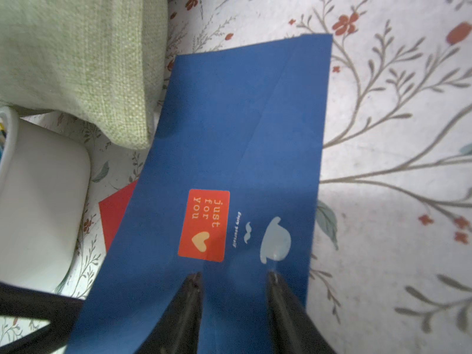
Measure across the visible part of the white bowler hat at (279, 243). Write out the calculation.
True span ≈ 1.4 cm
Edge pixels: (263, 237), (290, 247)
Span in the image = √((290 - 263)² + (247 - 237)²) = 29 px
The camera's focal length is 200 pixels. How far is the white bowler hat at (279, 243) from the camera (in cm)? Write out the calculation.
Distance = focal length × true span / span in the image = 200 × 1.4 / 29 = 9.7 cm
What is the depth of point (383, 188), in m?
0.088
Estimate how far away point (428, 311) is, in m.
0.074
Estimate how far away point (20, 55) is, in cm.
10.2
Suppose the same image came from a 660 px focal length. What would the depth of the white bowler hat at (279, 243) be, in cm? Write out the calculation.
Distance = focal length × true span / span in the image = 660 × 1.4 / 29 = 31.9 cm
